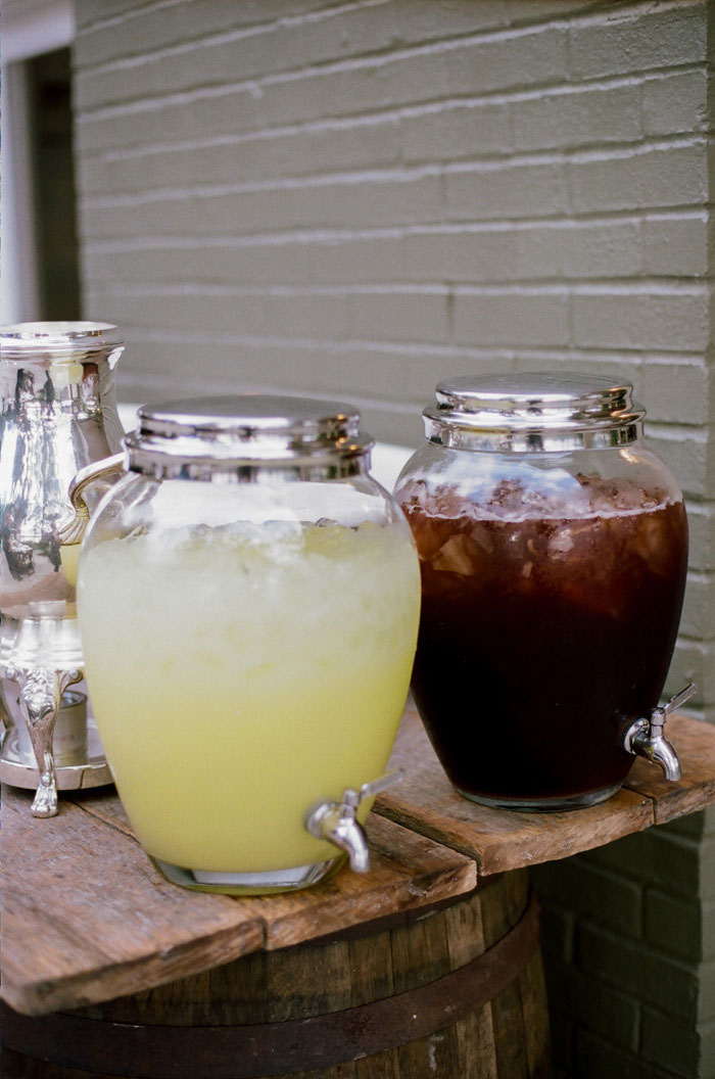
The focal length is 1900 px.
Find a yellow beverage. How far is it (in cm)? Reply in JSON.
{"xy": [246, 679], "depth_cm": 127.0}
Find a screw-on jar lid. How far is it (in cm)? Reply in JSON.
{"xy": [247, 437], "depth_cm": 127.0}
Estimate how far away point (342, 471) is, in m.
1.308
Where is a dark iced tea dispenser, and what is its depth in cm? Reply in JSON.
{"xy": [544, 589], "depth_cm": 138.9}
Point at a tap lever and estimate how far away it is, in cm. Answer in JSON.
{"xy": [655, 737], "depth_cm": 145.7}
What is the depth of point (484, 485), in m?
1.408
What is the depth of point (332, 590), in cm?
127.7
